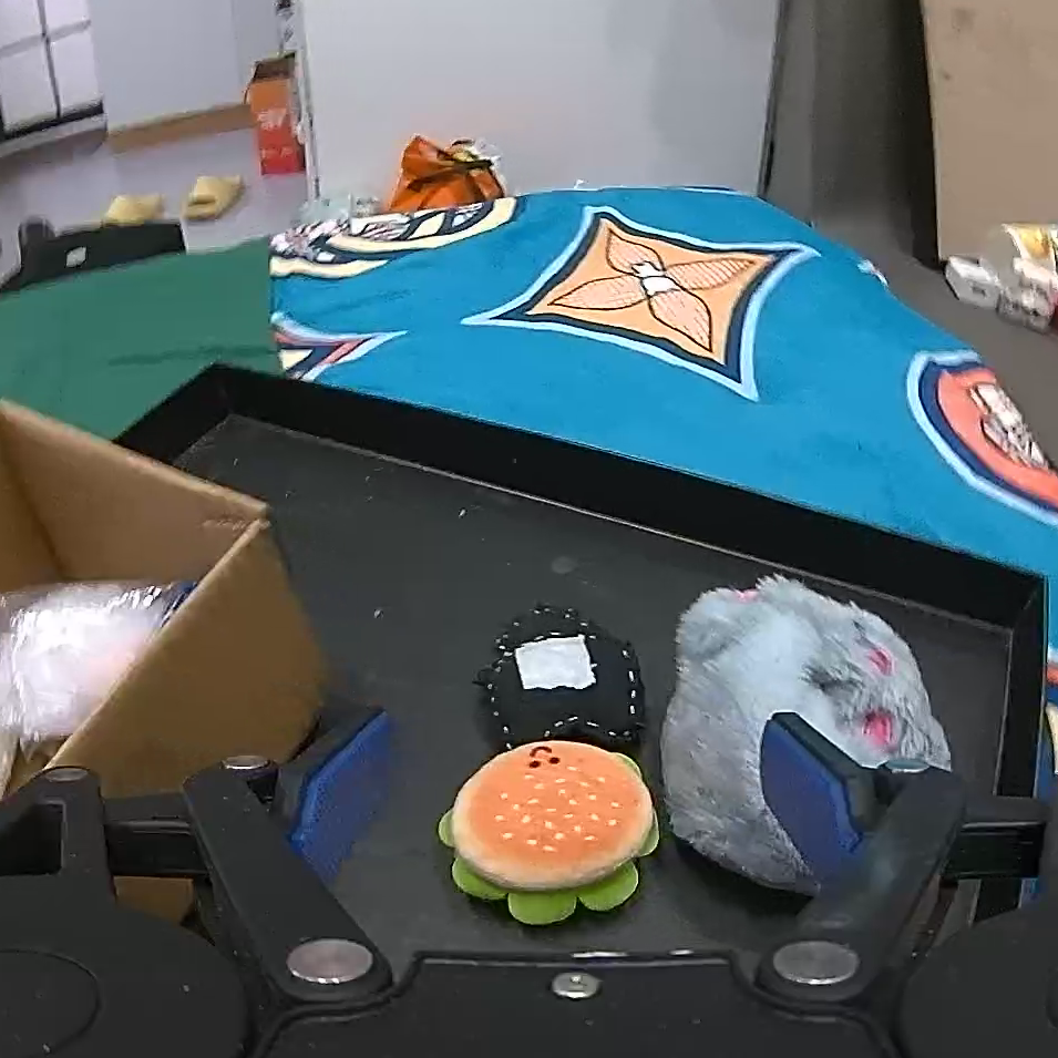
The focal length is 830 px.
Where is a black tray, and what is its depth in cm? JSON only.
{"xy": [419, 526], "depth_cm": 34.4}
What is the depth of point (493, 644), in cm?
29.7
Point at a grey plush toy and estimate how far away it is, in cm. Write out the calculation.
Position in the image: (763, 651)
Opposite edges: (670, 823), (888, 625)
Span in the image = sqrt((888 - 670)**2 + (823 - 625)**2) = 294 px
True span ~ 8.4 cm
Distance = focal length * true span / span in the image = 830 * 8.4 / 294 = 23.7 cm
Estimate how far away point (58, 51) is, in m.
2.237
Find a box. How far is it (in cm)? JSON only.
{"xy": [271, 81], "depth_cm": 175.0}
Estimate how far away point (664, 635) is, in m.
0.298
